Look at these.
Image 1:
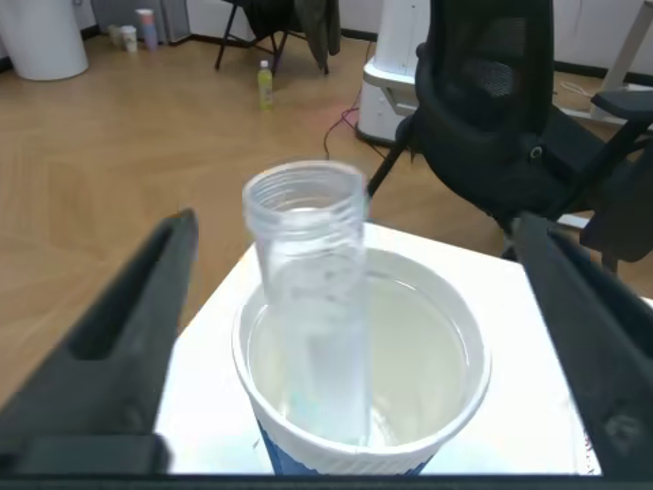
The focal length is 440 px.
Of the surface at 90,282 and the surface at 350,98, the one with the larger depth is the surface at 350,98.
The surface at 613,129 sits 6.8 feet from the camera.
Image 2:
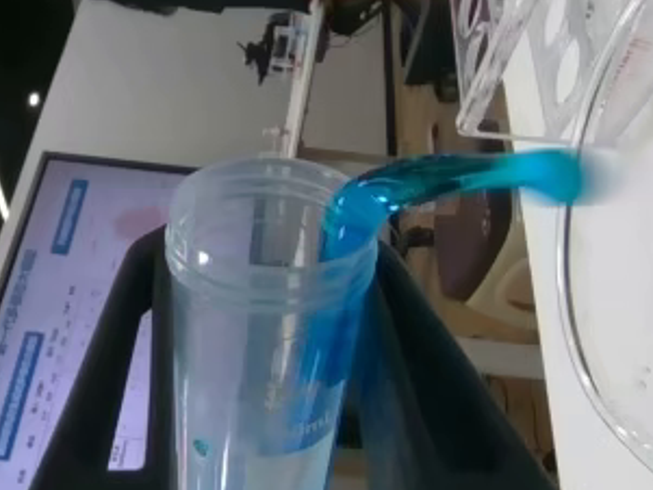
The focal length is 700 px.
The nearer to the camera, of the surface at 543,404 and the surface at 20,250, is the surface at 543,404.
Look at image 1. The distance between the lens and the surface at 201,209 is 4.8 feet.
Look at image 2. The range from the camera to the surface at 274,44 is 10.1 feet.
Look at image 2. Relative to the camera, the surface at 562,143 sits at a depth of 1.1 feet.
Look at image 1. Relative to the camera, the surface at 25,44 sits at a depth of 6.7 feet.
